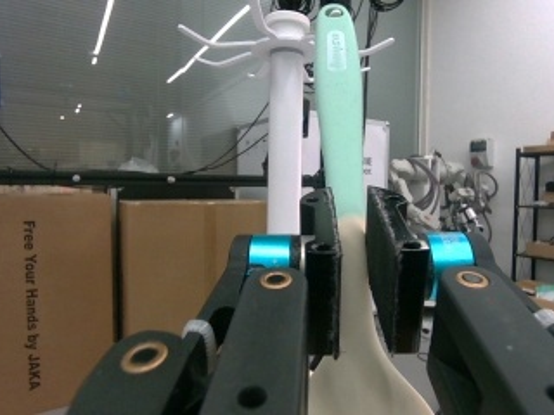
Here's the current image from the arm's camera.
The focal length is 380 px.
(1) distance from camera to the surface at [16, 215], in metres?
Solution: 1.66
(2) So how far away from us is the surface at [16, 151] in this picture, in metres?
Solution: 2.42
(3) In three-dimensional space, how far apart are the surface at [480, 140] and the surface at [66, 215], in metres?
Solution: 3.18
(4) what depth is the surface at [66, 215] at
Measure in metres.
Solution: 1.74
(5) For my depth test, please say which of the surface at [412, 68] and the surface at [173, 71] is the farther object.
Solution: surface at [412, 68]
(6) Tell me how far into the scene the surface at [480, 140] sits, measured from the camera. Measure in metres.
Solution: 3.21
